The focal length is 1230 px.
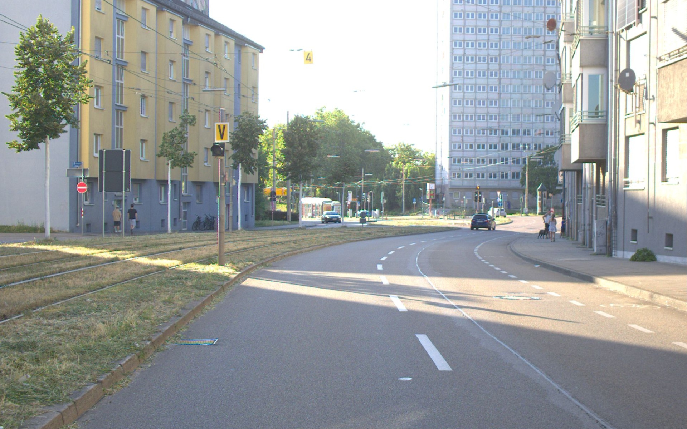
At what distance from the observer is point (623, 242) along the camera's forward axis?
119ft

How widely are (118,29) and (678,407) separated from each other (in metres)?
66.0

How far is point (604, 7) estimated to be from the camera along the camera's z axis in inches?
1657

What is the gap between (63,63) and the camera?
1572 inches

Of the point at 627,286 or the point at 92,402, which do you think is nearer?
the point at 92,402

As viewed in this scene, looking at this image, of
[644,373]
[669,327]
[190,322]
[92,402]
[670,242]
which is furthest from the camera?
[670,242]

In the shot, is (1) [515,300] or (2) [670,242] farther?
(2) [670,242]

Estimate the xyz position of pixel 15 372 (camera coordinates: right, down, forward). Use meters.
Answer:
(-2.52, 1.25, 9.46)

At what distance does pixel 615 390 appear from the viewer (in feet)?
32.9

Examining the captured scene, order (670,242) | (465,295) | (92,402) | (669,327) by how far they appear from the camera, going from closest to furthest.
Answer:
(92,402) → (669,327) → (465,295) → (670,242)

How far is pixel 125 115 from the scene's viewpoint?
7501cm

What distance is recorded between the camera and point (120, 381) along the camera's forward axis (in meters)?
9.65

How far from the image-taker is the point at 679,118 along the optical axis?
27268 mm

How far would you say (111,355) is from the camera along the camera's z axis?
1058cm

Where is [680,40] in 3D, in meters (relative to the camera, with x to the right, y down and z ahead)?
(7.52, -3.74, 27.18)

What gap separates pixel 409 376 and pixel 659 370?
2366 mm

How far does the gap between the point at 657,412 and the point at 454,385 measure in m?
1.82

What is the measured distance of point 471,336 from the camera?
13.5 m

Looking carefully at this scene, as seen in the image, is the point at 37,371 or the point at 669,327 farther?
the point at 669,327

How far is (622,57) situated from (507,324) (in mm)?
23259

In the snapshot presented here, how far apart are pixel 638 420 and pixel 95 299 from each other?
978cm

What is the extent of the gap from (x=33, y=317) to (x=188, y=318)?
1831 millimetres

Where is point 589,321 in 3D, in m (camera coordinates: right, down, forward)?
(3.18, 1.42, 15.67)
